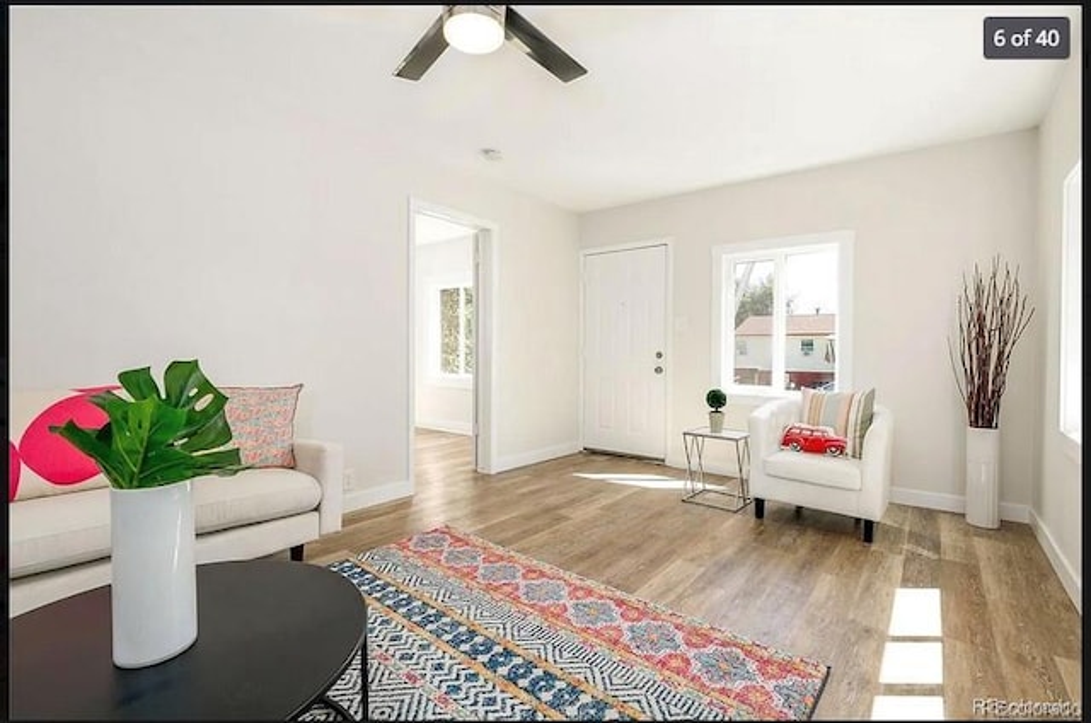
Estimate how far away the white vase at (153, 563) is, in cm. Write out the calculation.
Edges: (151, 487), (156, 664)
True size ≈ 33.9 cm
Apparent size = √((156 − 151)² + (664 − 487)²) = 177 px
Focal length ≈ 520 px
Distance = focal length × true size / apparent size = 520 × 33.9 / 177 = 99.6 cm
